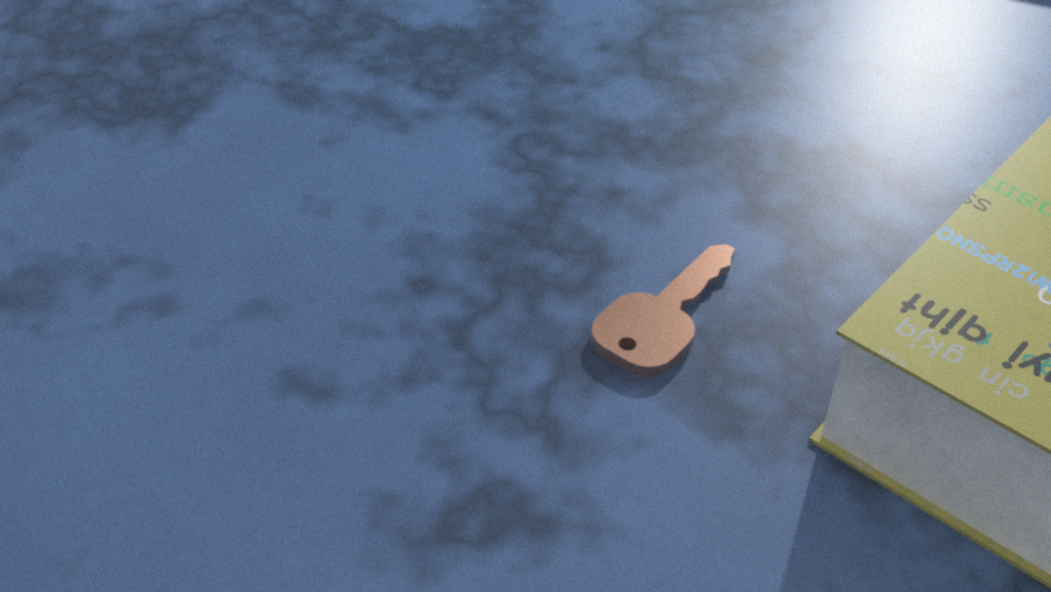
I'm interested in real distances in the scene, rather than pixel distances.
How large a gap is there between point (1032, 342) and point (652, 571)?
83 millimetres

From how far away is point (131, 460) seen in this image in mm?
263

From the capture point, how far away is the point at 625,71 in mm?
362

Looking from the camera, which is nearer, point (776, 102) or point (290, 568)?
point (290, 568)

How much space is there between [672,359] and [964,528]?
68mm

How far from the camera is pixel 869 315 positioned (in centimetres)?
24.9

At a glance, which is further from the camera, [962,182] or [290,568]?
[962,182]

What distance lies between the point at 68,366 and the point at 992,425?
188 millimetres

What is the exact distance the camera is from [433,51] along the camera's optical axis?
0.368 meters

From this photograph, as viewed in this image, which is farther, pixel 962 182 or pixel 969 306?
pixel 962 182

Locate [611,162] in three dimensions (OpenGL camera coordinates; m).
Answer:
(0.022, 0.034, -0.333)

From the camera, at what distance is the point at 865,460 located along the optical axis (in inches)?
10.36

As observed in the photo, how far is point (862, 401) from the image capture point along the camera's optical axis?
0.255 meters

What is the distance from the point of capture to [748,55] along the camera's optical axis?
1.207 feet

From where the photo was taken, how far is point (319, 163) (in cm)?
33.1

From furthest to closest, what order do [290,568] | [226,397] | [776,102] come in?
[776,102]
[226,397]
[290,568]

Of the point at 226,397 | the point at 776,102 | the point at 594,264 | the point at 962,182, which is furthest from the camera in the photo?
the point at 776,102

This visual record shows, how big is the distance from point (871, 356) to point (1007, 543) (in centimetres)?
4.4

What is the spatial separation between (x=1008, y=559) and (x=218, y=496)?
152 mm

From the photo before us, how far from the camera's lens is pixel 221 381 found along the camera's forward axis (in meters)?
0.279

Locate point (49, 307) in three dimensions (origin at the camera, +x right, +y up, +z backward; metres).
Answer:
(-0.107, -0.003, -0.294)

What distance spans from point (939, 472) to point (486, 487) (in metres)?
0.087

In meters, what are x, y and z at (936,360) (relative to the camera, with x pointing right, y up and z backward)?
(0.075, -0.012, -0.241)
